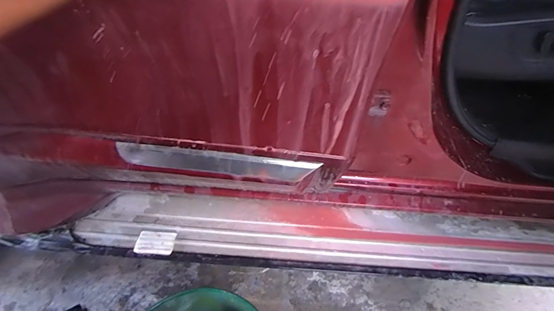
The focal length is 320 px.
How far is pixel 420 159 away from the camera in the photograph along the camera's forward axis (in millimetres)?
584

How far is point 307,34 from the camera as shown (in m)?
0.349

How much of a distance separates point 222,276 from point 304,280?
0.256 m

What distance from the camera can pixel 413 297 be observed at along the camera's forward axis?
995mm

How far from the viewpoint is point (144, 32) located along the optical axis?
0.365 metres

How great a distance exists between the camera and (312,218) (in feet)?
2.460

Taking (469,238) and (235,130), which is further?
(469,238)

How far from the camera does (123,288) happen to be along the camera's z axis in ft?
3.162

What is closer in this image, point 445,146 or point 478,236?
point 445,146

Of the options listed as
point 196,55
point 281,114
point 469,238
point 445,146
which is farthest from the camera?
point 469,238

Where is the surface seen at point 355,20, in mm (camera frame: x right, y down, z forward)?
(82, -140, 338)

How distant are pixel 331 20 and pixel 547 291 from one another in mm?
1205

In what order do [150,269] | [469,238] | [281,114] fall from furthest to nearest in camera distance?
1. [150,269]
2. [469,238]
3. [281,114]

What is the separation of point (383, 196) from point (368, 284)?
0.510 metres

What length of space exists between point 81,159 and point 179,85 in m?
0.208

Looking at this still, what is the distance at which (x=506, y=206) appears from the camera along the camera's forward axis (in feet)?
2.063

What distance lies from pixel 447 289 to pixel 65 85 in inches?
44.27

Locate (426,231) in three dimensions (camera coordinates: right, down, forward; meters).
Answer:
(0.345, 0.175, 0.748)

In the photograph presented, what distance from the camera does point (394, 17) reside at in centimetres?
33.4

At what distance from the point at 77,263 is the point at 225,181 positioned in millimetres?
730

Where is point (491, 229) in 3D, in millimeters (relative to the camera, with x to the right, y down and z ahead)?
(507, 174, 766)

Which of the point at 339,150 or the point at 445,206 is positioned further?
the point at 445,206

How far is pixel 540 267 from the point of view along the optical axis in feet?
2.298
